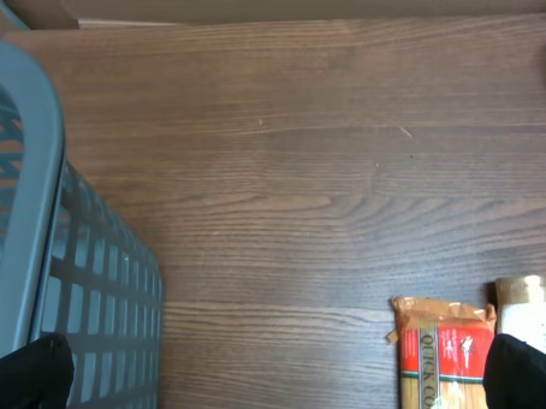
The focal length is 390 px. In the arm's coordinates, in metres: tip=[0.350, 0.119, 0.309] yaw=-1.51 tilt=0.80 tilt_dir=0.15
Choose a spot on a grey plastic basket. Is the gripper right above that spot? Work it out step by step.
Grey plastic basket: at (18, 262)
Where the gripper would land: (296, 356)
Error right in the image ≈ -0.099 m
Error up in the image ≈ 0.032 m
Image right, in the arm's axes = (cos(yaw), sin(yaw)) = (cos(-1.51), sin(-1.51)) = (0.061, -0.998)
Image up, in the arm's axes = (-sin(yaw), cos(yaw)) = (0.998, 0.061)
Move = error right * image right + error up * image up = -0.099 * (0.061, -0.998) + 0.032 * (0.998, 0.061) = (0.026, 0.101) m
Goal = tip + move = (0.350, 0.119) + (0.026, 0.101) = (0.376, 0.220) m
Distance to move = sqrt(0.026^2 + 0.101^2) = 0.104 m
Lined up (within 0.02 m)? 0.104 >= 0.02, so no
